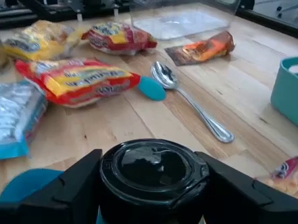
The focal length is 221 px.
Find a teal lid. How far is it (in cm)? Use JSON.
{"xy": [152, 88], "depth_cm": 33.2}
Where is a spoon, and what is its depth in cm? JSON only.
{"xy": [189, 101], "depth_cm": 32.1}
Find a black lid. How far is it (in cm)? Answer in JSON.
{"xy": [152, 168], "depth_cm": 8.6}
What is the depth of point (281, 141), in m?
0.263
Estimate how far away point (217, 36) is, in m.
0.434
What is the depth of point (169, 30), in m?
0.481
